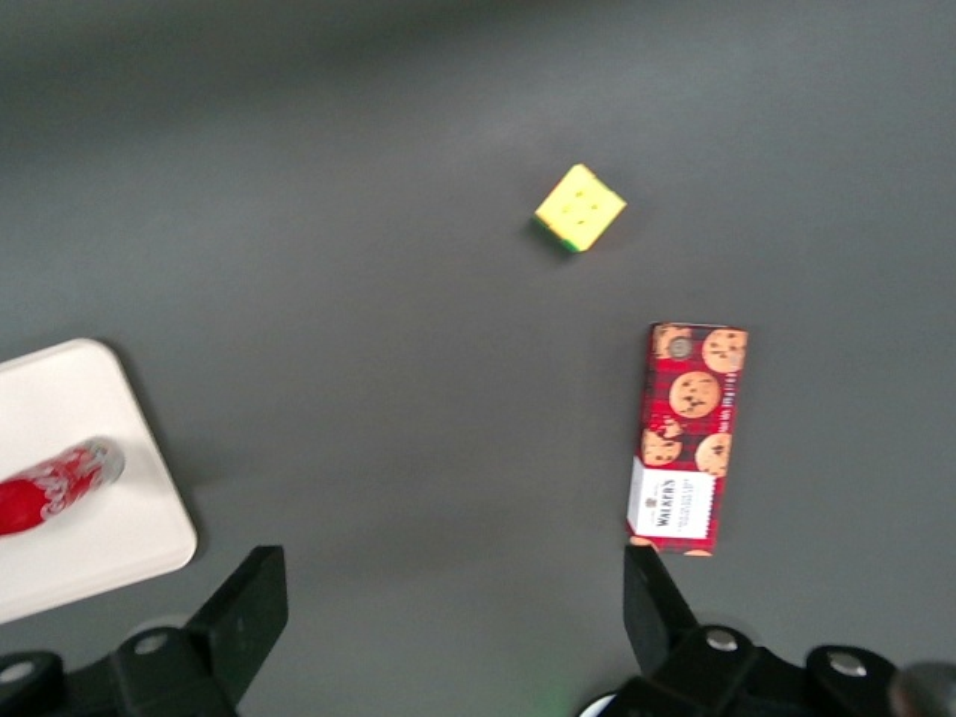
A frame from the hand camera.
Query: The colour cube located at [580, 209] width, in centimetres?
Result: 5.9 cm
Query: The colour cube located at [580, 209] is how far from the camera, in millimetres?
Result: 516 mm
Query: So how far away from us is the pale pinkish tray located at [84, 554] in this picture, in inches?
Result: 24.9 in
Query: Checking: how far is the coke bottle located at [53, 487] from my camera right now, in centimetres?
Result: 51.5 cm
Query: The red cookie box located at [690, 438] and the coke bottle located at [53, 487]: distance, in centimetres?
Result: 60.0 cm
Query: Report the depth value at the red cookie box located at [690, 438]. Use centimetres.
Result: 57.5 cm
